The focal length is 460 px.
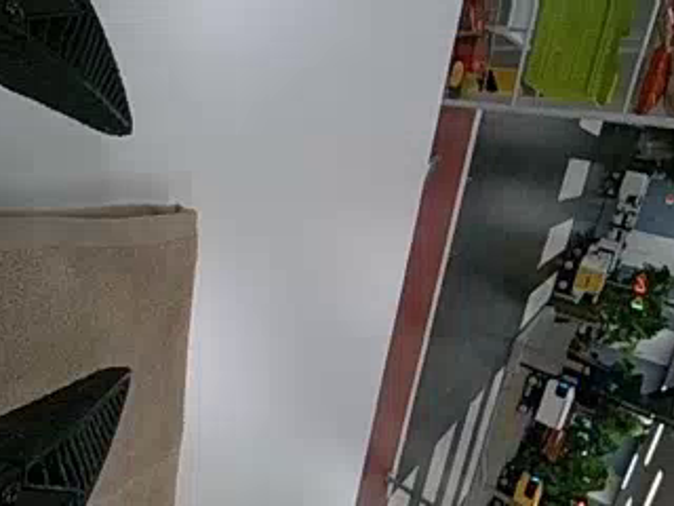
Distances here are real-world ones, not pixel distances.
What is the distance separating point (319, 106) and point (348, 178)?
8.9cm

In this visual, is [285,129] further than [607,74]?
No

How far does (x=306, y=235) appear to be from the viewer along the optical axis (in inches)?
17.35

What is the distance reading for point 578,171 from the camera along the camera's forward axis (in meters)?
6.54

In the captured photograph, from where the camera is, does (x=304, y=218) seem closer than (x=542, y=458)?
Yes

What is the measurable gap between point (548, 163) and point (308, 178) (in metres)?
5.17

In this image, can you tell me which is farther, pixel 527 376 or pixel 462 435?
pixel 527 376

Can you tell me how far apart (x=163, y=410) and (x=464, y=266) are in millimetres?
3422

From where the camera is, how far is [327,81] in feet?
1.32

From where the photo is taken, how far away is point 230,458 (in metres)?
0.45

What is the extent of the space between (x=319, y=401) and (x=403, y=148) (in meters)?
0.32

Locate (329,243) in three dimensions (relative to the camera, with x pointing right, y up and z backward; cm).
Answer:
(-0.8, 1.0, -47.4)

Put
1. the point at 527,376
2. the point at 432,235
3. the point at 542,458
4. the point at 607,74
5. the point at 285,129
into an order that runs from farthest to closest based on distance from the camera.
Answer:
1. the point at 542,458
2. the point at 527,376
3. the point at 432,235
4. the point at 607,74
5. the point at 285,129

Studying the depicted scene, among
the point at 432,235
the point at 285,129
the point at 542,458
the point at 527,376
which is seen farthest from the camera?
the point at 542,458

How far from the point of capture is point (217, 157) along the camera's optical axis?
331mm

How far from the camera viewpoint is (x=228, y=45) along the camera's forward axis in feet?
1.02

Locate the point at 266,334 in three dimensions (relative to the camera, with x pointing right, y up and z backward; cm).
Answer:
(-6.8, -7.8, -43.5)

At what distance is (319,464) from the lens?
1.976 ft

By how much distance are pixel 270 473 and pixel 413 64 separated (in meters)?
0.48

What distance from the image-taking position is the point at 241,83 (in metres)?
0.33

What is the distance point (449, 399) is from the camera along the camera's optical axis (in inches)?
171.25

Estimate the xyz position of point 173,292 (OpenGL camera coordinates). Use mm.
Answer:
(-116, -28, -318)

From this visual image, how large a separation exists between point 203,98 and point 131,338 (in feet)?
0.56
